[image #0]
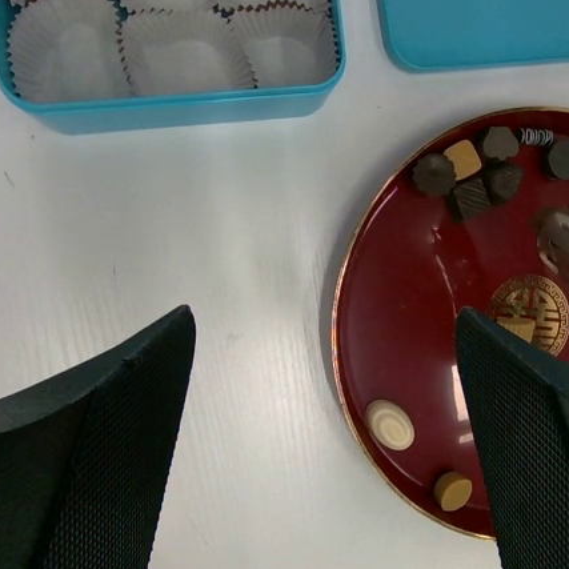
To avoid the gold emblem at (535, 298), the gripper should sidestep left.
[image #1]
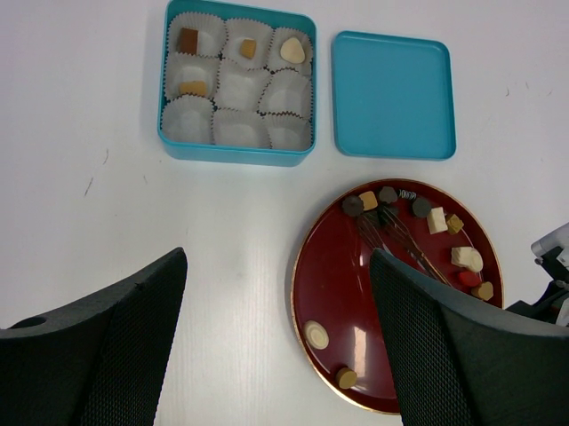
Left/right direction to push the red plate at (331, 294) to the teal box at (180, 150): left.
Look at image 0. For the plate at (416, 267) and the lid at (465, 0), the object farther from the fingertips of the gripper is the lid.
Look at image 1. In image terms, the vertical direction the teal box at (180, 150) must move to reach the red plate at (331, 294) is down.
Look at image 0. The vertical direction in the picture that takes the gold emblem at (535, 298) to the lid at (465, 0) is up.
